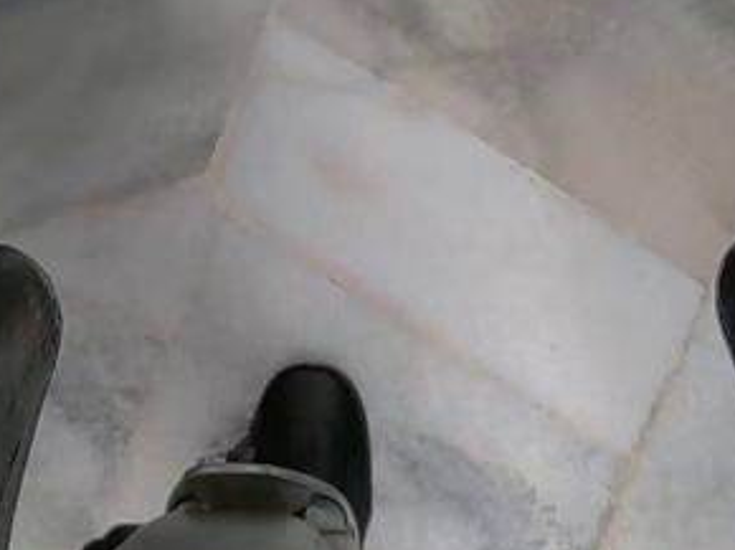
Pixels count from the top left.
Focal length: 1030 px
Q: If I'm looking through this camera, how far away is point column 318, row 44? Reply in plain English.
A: It's about 23.2 inches away.
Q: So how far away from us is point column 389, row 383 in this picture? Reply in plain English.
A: I'd say 23.7 inches.
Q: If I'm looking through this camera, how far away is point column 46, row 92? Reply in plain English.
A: Around 22.8 inches.
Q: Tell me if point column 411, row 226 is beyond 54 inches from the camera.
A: No.
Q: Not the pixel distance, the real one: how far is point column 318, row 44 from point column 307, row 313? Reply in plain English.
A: Estimated: 6.2 inches.
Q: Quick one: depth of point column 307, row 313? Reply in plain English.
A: Roughly 23.5 inches from the viewpoint.
